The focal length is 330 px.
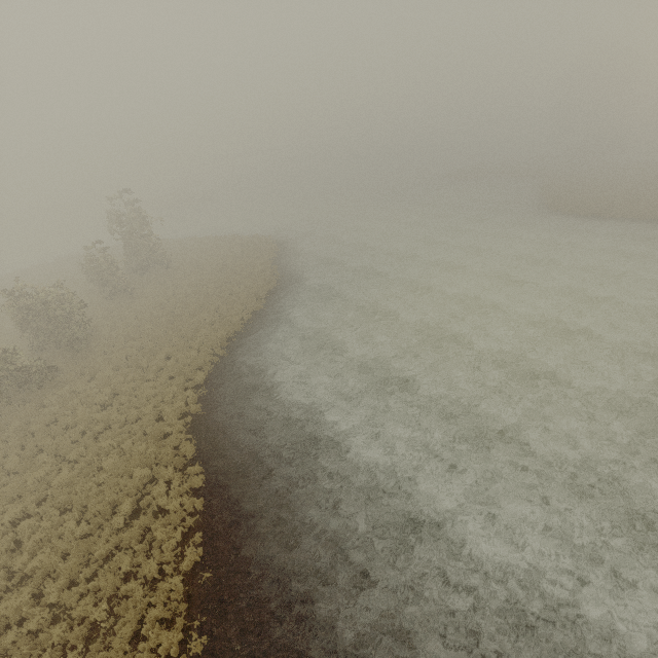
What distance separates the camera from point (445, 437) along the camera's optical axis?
13.9 m

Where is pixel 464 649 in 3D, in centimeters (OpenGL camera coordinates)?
(343, -811, -834)

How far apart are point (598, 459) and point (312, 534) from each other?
1113 centimetres

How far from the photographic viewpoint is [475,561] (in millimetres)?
9961

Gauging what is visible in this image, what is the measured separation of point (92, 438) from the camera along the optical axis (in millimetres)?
15289

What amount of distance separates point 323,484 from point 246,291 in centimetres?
1866

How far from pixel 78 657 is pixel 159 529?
3146mm

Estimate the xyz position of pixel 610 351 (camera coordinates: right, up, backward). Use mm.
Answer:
(15344, -1206, -17953)

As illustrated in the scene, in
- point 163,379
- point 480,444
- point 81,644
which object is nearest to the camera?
point 81,644

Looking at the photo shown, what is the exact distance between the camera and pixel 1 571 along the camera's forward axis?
10461mm

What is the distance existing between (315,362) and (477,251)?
2221 cm

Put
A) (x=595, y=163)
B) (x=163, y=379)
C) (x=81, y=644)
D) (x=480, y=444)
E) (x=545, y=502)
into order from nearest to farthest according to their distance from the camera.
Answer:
(x=81, y=644) < (x=545, y=502) < (x=480, y=444) < (x=163, y=379) < (x=595, y=163)

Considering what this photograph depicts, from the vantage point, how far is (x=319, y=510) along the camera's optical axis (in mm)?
11641

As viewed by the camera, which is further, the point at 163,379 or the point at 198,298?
the point at 198,298

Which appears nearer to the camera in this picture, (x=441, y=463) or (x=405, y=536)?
(x=405, y=536)

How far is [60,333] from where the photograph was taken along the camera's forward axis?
20453mm

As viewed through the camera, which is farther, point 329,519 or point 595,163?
point 595,163

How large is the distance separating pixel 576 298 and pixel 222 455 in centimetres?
2477

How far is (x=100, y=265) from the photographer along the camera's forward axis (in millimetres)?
26625

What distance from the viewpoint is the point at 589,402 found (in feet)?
49.2
